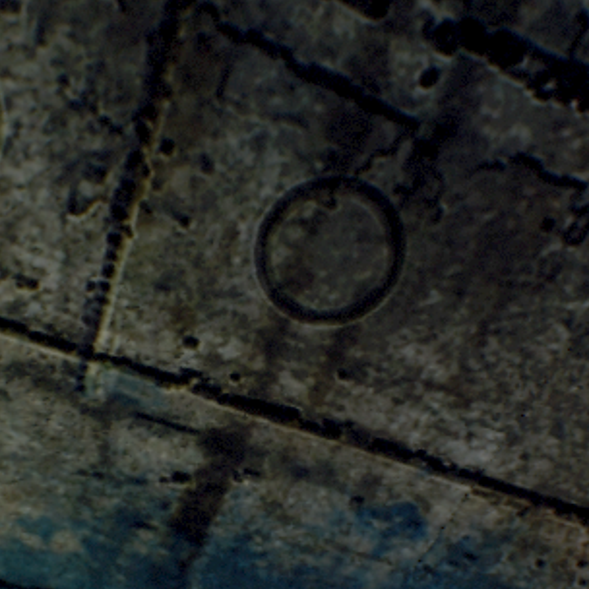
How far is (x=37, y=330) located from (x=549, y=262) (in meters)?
0.43

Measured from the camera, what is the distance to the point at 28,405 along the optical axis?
564mm

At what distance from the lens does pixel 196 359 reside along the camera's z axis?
0.55m

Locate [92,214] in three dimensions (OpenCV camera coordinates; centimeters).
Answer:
(-16, -6, 50)

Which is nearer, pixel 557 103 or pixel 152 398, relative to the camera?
pixel 557 103

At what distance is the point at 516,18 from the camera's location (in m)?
0.47

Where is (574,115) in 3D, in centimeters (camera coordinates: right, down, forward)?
(20, -12, 49)

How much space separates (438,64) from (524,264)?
0.55 ft

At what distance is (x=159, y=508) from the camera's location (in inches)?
24.1

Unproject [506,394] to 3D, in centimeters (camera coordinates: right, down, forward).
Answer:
(19, 10, 57)

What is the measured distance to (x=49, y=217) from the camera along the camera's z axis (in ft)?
1.65

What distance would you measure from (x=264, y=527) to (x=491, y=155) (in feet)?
1.33

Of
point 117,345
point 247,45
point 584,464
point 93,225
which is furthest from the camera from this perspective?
point 584,464

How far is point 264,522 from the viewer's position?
621mm

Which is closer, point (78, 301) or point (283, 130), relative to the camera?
point (283, 130)

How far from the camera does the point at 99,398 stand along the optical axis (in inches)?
22.2

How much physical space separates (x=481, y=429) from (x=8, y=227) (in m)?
0.45

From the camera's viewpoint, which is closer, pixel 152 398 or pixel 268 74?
pixel 268 74

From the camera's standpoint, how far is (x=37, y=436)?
1.89 feet

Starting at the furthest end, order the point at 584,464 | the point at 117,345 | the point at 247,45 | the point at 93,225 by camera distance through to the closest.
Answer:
the point at 584,464
the point at 117,345
the point at 93,225
the point at 247,45

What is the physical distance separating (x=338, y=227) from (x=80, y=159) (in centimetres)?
21

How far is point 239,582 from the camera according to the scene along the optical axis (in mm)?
651

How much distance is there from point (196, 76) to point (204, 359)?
22 cm
